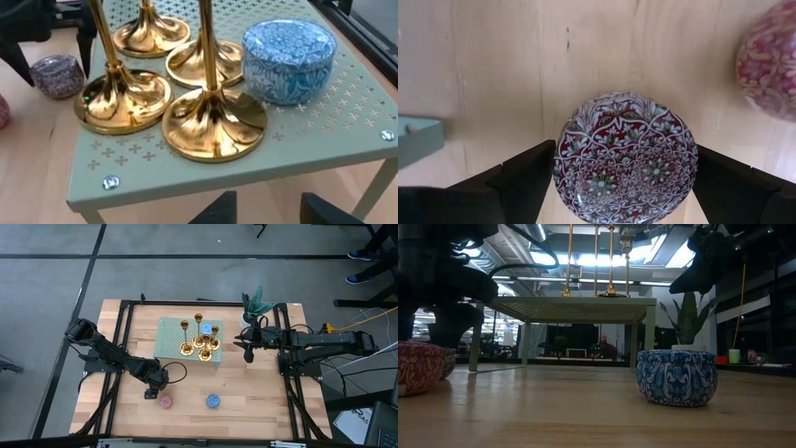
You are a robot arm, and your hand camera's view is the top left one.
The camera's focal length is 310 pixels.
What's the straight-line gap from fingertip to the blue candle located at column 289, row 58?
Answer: Around 4.3 in to the blue candle located at column 289, row 58.
